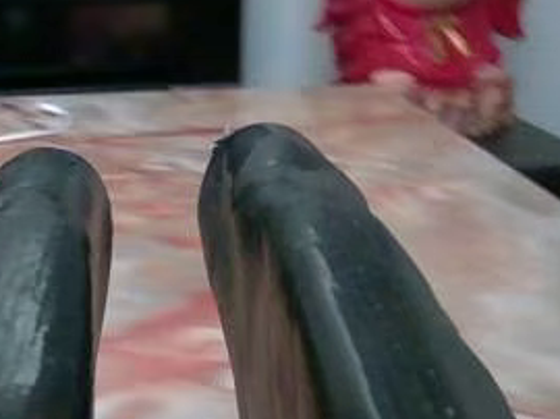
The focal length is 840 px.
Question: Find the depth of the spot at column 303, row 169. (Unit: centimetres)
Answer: Approx. 9.0 cm.

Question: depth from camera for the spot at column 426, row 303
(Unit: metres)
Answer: Approx. 0.075 m.

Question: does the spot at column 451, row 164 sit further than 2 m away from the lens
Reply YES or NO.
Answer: NO.

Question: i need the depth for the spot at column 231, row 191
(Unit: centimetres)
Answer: Approx. 9.0 cm.

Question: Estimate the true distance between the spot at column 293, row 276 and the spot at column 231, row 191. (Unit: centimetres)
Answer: Approx. 2.0 cm.

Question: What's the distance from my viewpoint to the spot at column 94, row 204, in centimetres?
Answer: Approx. 8.7 cm.

